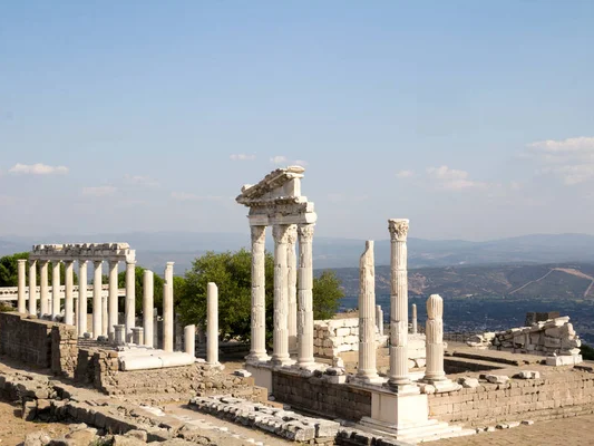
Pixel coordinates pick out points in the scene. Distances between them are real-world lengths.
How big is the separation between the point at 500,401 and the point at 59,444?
15.0 metres

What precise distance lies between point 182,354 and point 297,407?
14.5 ft

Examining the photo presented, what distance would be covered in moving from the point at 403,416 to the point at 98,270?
20.5 m

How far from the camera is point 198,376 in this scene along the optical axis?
1017 inches

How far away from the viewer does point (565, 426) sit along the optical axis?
25390 mm

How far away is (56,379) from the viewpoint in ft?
87.0

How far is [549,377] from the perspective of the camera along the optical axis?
91.2ft

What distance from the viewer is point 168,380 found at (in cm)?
2530

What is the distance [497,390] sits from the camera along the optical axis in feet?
84.7

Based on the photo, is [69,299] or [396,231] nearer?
[396,231]

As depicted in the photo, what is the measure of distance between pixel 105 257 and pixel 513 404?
20.3 metres

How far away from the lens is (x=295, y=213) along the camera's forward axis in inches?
1139

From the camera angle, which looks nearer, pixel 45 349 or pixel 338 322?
pixel 45 349

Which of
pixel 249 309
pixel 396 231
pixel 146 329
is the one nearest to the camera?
pixel 396 231

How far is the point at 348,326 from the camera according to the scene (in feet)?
135

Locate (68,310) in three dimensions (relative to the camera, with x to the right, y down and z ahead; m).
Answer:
(-11.15, 4.27, 41.39)

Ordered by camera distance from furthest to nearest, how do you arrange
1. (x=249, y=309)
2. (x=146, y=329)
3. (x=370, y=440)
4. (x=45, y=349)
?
(x=249, y=309) → (x=146, y=329) → (x=45, y=349) → (x=370, y=440)

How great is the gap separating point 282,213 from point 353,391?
23.6 feet

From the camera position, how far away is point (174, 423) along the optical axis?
17.8 metres

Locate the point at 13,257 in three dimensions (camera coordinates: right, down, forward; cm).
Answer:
(-2154, 259, 6459)

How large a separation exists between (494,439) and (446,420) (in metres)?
1.56

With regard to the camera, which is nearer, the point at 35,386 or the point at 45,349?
the point at 35,386

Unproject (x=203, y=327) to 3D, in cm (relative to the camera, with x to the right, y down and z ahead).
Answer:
(-523, 582, 4730)
